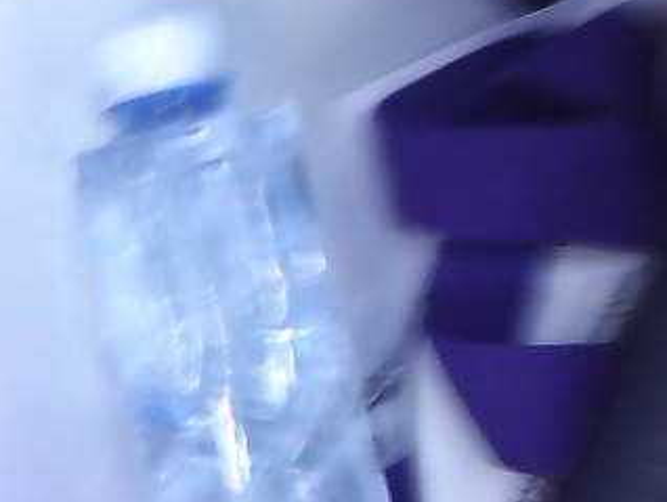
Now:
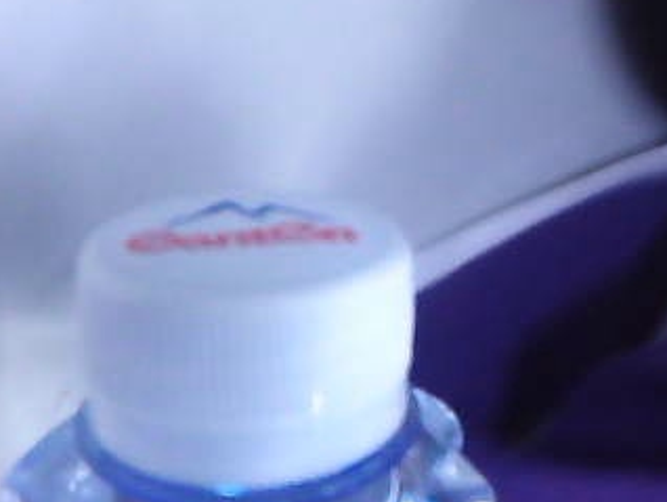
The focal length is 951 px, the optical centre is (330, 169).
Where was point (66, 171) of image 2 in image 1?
[221, 25]
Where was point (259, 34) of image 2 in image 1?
out of view
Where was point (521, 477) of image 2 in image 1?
[431, 146]
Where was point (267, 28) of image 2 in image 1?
out of view
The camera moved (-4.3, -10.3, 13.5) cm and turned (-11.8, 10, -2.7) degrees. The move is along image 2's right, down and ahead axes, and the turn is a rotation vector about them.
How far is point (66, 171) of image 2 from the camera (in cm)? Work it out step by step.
Same point in image 1: (221, 25)
Lens distortion: small
Corrected for the turn = (221, 25) rotated by (11.8, -10, 2.7) degrees = (48, -205)
Shift in y = -205 - 171 = -376 px
Pixels from centre = -205 - 169 = -374 px
Depth = (focal length * move down - pixels from centre * move ahead) / shift = (951 * (-10.3) - (-374) * 13.5) / (-376) = (-9795.3 - (-5049)) / (-376) = -4746.3 / (-376) = 12.6 cm
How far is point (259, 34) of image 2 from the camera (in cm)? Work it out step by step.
Same point in image 1: out of view, so can't triangulate
Estimated depth ≈ 13.5 cm
